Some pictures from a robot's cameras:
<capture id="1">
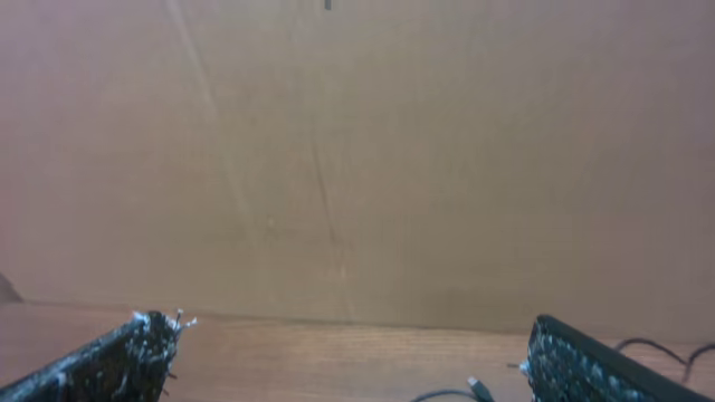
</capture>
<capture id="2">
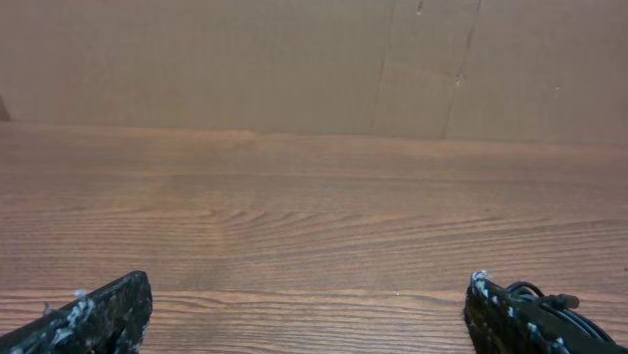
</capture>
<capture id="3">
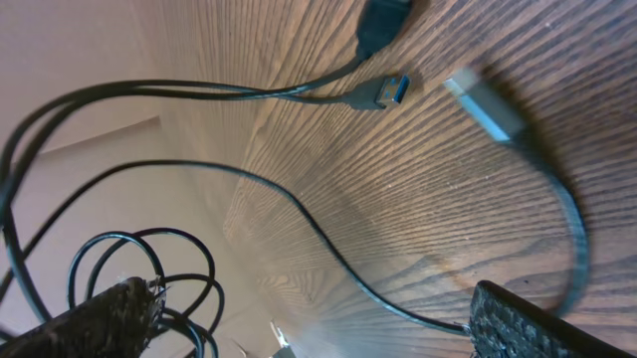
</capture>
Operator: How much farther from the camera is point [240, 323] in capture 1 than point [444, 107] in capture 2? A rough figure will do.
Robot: 10 centimetres
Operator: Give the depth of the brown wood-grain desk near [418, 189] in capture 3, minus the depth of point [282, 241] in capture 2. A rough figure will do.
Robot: -18 centimetres
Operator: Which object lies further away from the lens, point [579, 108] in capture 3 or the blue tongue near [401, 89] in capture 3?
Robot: The blue tongue near [401, 89] in capture 3
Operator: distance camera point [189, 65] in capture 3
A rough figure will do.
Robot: About 42 centimetres
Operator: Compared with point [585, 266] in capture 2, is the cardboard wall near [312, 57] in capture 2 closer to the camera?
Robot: Nope
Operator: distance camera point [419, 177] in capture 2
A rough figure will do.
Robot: About 50 centimetres
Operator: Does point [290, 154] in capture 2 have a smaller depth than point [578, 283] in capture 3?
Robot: Nope
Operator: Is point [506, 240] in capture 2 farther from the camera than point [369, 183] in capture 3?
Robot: Yep
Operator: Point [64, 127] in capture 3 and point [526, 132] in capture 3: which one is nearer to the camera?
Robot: Point [526, 132] in capture 3
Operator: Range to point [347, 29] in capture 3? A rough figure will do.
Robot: About 16 centimetres
